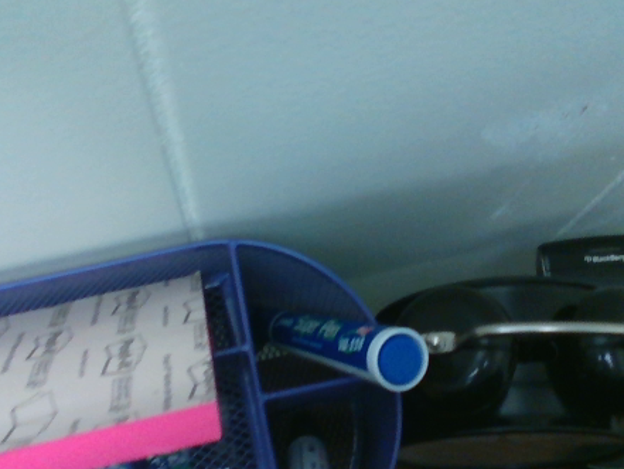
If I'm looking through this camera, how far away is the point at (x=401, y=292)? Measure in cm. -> 47.1 cm
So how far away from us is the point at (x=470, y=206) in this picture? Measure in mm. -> 363 mm
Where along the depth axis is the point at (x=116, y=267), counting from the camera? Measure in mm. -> 303 mm
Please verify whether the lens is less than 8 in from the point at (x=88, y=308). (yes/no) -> no
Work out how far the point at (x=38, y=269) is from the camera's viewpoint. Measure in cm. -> 29.9 cm
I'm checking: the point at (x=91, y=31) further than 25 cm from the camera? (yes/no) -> no
